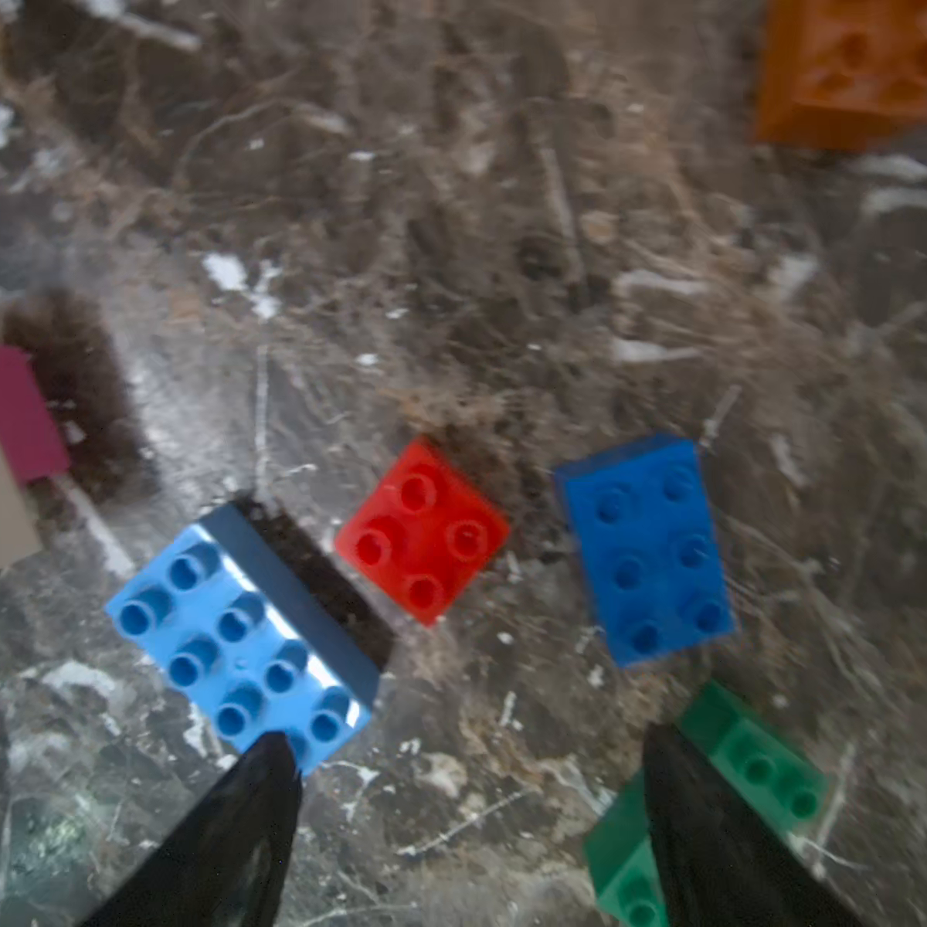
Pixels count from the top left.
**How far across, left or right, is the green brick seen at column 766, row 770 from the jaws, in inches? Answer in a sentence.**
Measured left/right from the fingertips, the green brick seen at column 766, row 770 sits 3.0 in to the right.

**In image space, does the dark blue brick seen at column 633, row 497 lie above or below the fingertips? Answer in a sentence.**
In the photo, the dark blue brick seen at column 633, row 497 is above the fingertips.

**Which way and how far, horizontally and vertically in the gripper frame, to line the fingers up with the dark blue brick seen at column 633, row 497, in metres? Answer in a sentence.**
Move the gripper 0.039 m to the right and 0.024 m up.

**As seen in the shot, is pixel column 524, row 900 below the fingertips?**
Yes.

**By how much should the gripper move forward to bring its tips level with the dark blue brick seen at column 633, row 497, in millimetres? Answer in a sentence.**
The dark blue brick seen at column 633, row 497 lies ahead of the gripper tips, along the gripper axis, by 47 mm.

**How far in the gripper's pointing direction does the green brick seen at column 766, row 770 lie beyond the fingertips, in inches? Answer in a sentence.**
The axial distance from the jaws to the green brick seen at column 766, row 770 is 1.0 in.

